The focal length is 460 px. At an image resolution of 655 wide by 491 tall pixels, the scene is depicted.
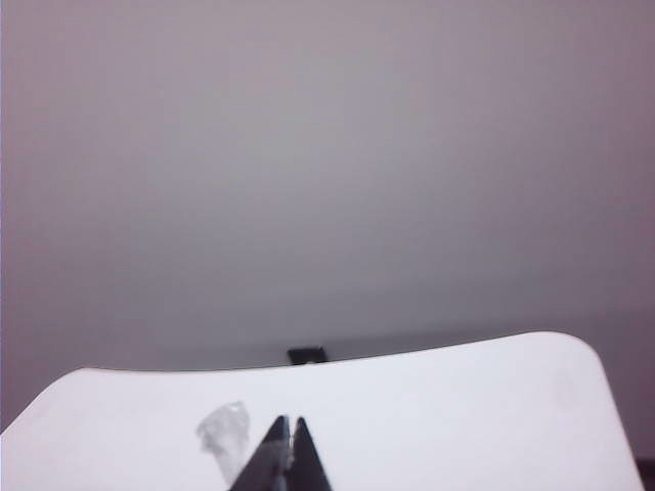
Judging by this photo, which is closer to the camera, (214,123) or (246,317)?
(214,123)

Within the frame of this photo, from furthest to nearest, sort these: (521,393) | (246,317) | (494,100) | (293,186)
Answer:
1. (246,317)
2. (293,186)
3. (494,100)
4. (521,393)

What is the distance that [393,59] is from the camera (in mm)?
603

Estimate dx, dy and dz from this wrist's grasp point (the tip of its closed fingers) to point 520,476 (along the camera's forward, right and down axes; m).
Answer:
(0.274, 0.157, 0.147)

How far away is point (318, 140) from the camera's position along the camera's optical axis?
675mm

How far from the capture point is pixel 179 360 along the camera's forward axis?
987 millimetres

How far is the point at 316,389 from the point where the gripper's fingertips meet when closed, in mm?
439

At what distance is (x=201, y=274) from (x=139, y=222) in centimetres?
13.8

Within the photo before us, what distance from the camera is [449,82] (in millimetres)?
606

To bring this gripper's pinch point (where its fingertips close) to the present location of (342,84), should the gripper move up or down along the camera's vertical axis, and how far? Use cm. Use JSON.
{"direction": "up", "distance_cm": 25.3}

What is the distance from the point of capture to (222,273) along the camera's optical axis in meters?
0.83

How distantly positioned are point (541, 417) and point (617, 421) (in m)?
0.06

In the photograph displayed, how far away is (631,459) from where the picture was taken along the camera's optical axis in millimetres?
359

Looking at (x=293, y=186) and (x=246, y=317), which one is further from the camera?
(x=246, y=317)

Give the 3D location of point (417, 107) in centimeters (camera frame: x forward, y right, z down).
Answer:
(62.9, 11.3, -18.4)

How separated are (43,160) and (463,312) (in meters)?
0.74

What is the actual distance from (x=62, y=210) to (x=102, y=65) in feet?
0.92

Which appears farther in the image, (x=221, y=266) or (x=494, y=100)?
(x=221, y=266)

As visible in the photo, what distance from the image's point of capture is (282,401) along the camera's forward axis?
0.52 m

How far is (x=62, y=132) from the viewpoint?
29.02 inches

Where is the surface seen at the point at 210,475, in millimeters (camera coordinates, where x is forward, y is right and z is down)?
(450, -118, 222)

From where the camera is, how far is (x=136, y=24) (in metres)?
0.63

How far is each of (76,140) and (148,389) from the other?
16.29 inches

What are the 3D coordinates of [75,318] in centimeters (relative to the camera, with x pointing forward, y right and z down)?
(95.2, -52.5, 15.2)

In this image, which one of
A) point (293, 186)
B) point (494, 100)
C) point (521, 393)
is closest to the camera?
point (521, 393)

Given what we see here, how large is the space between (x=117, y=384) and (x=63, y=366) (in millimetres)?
506

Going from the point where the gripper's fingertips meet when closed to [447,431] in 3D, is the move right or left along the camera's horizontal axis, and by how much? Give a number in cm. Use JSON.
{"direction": "right", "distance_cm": 11.2}
